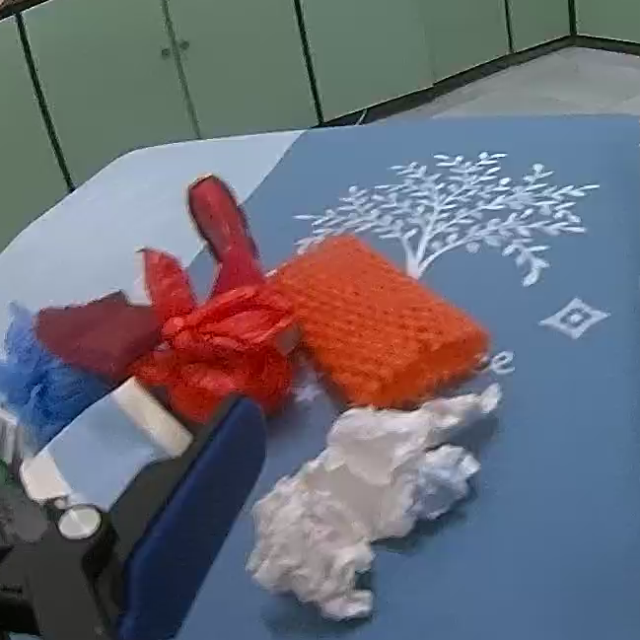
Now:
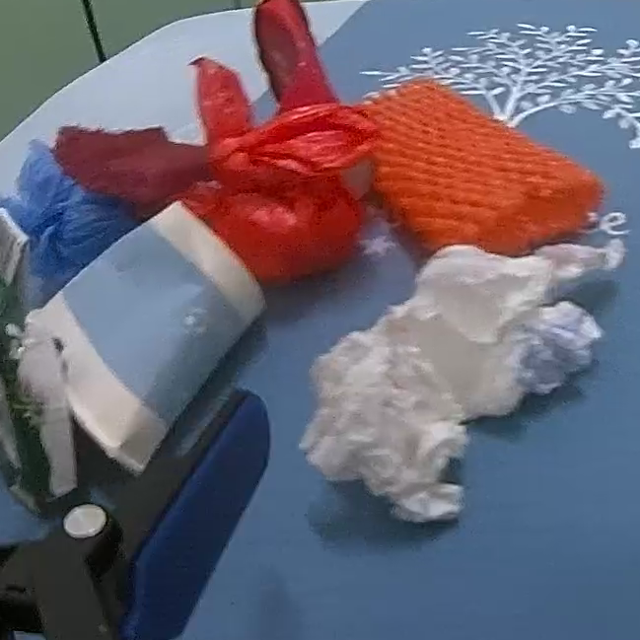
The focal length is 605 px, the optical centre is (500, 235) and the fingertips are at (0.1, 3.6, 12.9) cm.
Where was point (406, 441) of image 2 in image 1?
[323, 563]
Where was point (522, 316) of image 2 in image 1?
[408, 461]
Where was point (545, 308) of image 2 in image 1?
[429, 452]
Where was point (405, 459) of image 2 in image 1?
[323, 575]
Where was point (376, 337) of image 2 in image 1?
[296, 486]
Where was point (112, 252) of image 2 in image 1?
[85, 417]
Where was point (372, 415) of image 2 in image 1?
[295, 545]
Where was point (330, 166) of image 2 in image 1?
[256, 340]
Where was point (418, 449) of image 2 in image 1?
[332, 567]
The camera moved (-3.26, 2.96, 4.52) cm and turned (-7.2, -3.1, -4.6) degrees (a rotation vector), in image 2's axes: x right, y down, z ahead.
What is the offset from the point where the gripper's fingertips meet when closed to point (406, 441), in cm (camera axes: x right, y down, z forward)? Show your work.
Same point in image 1: (323, 563)
Lens distortion: too large to triangulate
Estimated depth ≈ 13.8 cm
Right of the camera ≈ -2.3 cm
Down from the camera ≈ 4.9 cm
Offset = (right, down, depth) − fingertips = (-2.3, 4.9, 13.8) − (0.1, 3.6, 12.9) = (-2.4, 1.3, 0.9) cm
Between the fingers? maybe
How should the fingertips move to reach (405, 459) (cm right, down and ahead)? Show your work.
Same point in image 1: (323, 575)
Lens distortion: too large to triangulate
Estimated depth ≈ 13.7 cm
Right of the camera ≈ -2.3 cm
Down from the camera ≈ 5.4 cm
Offset = (right, down, depth) − fingertips = (-2.3, 5.4, 13.7) − (0.1, 3.6, 12.9) = (-2.4, 1.8, 0.8) cm
Between the fingers? no
